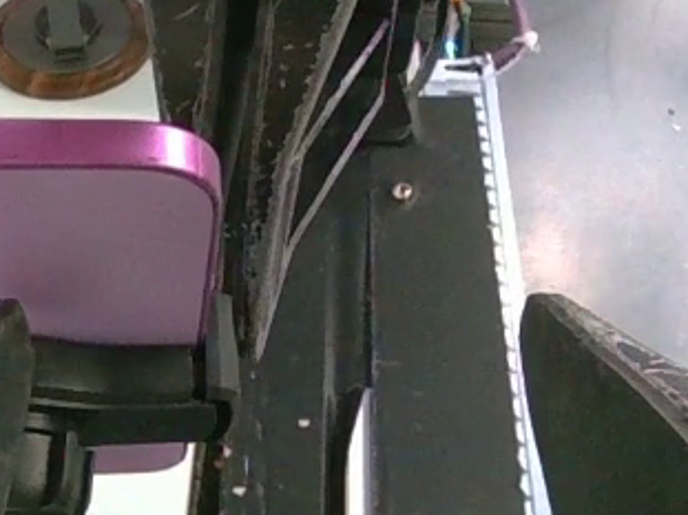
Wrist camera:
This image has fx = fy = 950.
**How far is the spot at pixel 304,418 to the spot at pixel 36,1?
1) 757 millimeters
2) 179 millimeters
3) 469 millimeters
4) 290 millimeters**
4)

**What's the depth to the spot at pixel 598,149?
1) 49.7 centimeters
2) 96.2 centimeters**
1)

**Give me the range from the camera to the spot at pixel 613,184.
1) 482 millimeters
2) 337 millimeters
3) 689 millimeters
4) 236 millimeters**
1)

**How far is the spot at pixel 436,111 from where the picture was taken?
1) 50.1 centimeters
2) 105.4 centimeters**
1)

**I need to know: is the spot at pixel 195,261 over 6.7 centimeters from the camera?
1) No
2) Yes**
2)

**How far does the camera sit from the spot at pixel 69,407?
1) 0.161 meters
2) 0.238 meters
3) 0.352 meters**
1)

